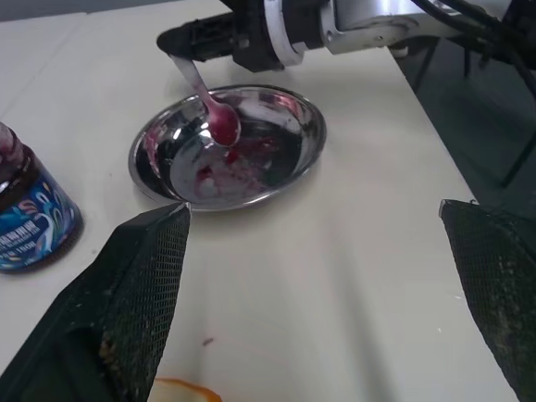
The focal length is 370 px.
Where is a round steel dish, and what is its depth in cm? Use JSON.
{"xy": [177, 163], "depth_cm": 27.6}
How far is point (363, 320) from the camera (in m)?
0.182
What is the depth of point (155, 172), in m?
0.259
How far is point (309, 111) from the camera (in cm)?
26.8
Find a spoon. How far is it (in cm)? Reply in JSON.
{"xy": [224, 129], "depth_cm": 28.1}
